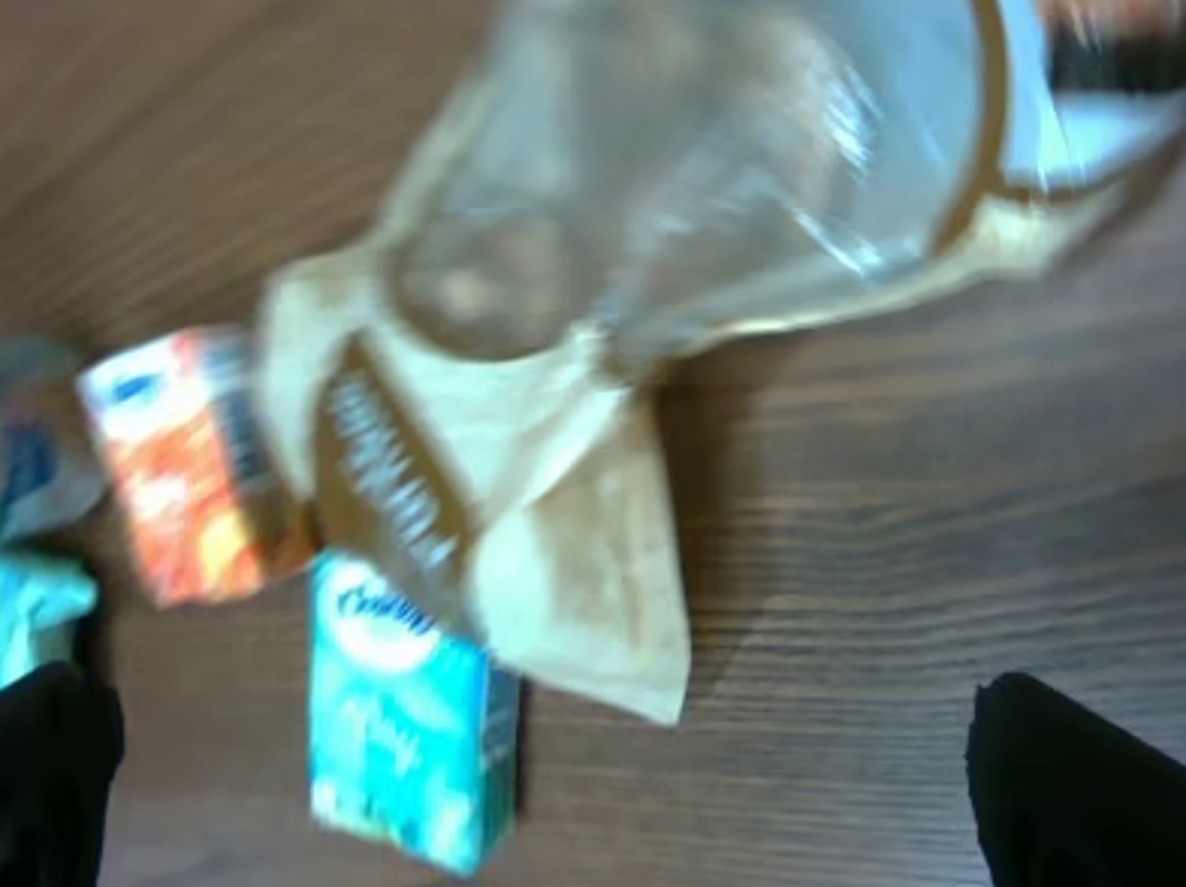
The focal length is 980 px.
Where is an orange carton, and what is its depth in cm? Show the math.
Pixel: (218, 541)
Opposite edges: (156, 342), (236, 595)
Span in pixels = sqrt((236 - 156)^2 + (595 - 342)^2) = 265 px
Real span ≈ 7.5 cm
Distance from the camera = focal length * real span / span in pixels = 980 * 7.5 / 265 = 27.7 cm
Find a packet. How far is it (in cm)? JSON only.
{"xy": [834, 82], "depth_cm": 15.7}
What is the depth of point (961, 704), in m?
0.203
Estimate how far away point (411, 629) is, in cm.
24.1
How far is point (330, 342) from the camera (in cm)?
23.1
